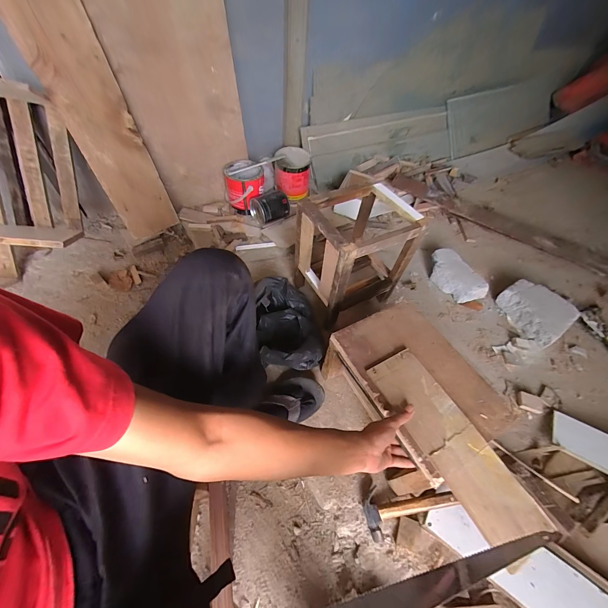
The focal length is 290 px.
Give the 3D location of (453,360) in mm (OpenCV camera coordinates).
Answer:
(317, 120, 607)

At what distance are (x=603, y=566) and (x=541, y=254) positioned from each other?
39.97 inches

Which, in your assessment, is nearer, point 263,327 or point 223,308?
point 223,308

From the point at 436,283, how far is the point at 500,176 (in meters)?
1.001

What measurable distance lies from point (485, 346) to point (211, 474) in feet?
2.871

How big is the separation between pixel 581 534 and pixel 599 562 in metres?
0.046

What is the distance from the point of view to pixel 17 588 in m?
0.259

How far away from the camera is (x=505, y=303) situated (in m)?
0.977

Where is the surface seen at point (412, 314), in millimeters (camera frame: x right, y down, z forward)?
(253, 25, 668)

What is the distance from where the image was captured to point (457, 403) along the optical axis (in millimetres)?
557

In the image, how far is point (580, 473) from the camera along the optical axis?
67.8 cm

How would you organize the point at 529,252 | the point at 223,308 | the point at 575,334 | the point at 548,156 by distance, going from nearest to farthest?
1. the point at 223,308
2. the point at 575,334
3. the point at 529,252
4. the point at 548,156

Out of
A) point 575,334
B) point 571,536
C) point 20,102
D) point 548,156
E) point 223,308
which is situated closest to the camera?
point 223,308

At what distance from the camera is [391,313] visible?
26.32 inches

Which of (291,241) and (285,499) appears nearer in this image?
(285,499)

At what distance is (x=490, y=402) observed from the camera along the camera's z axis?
55.5cm

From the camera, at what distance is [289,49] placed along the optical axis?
110.5cm

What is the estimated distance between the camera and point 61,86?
76.9 centimetres

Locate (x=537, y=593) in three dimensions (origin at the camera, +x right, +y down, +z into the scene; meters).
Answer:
(0.431, 0.532, 0.525)

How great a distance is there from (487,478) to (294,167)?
114.5 centimetres

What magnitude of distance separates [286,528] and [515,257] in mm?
1253

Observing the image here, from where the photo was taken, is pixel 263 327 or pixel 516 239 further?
pixel 516 239

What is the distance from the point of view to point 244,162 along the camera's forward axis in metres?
1.152
